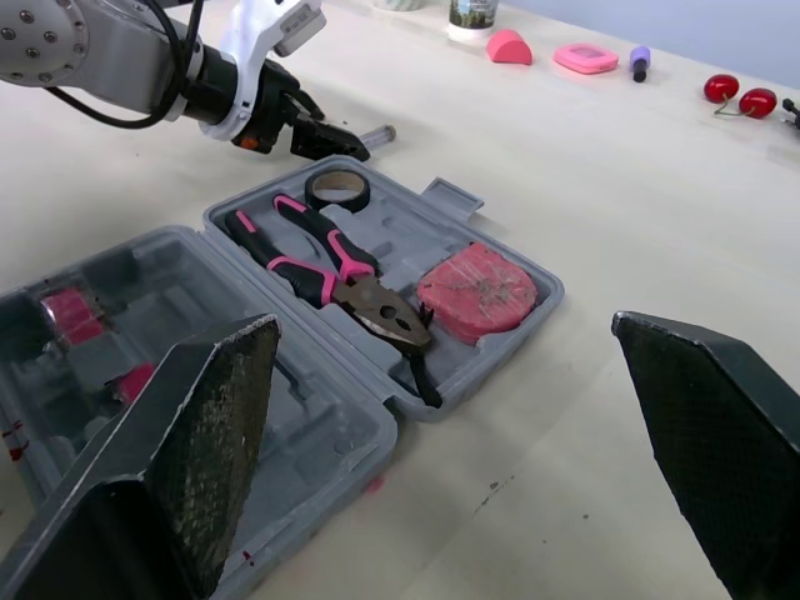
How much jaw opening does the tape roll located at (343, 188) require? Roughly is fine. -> 4 centimeters
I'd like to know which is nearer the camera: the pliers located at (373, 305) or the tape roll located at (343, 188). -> the pliers
